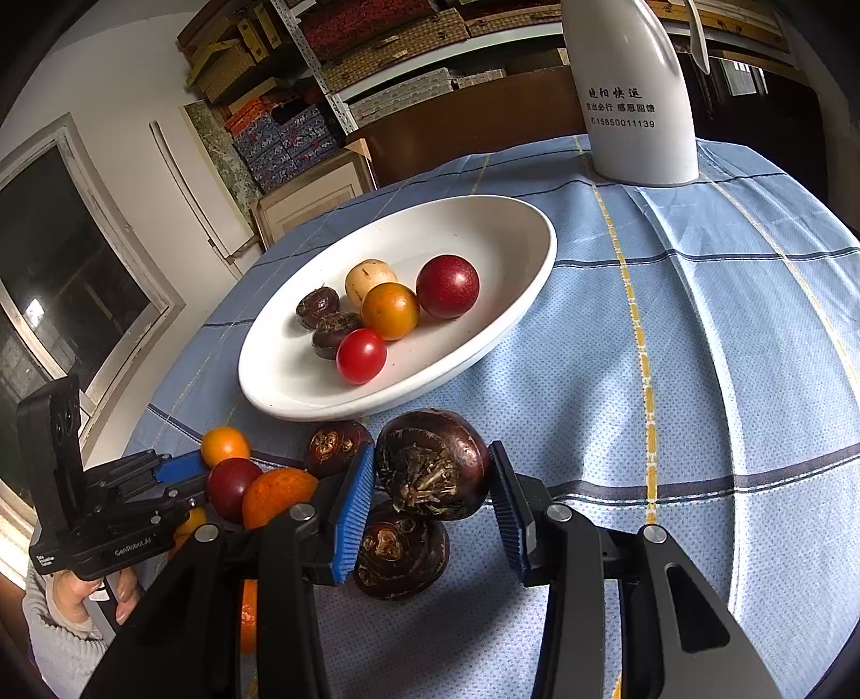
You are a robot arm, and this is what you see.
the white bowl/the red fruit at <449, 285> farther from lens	The white bowl.
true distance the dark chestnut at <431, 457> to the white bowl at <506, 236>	20.4 cm.
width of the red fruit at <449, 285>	3.7 cm.
